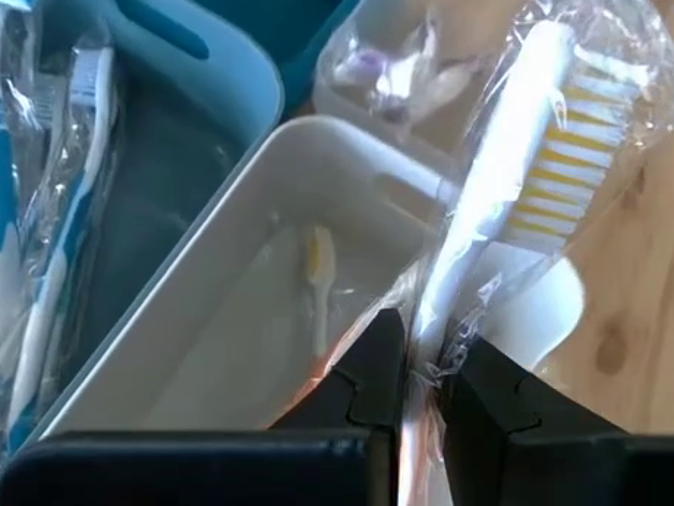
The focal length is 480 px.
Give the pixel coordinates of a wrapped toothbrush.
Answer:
(528, 165)

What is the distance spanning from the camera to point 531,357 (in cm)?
18.8

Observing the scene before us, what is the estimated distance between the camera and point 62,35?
211 millimetres

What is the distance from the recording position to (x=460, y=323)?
77 millimetres

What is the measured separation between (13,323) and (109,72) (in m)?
0.118

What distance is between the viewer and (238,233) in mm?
195

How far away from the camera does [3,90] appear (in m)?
0.192

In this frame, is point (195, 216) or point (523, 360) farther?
point (195, 216)

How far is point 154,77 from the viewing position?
0.774 feet

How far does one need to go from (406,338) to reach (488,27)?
0.308 m

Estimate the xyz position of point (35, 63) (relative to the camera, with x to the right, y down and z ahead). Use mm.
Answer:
(-123, -77, 202)

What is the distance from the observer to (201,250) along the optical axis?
167 mm

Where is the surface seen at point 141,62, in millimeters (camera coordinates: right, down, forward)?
(-92, -90, 231)

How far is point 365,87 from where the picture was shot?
0.689ft

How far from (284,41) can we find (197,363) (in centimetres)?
18.3

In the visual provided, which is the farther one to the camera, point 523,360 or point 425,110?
point 425,110
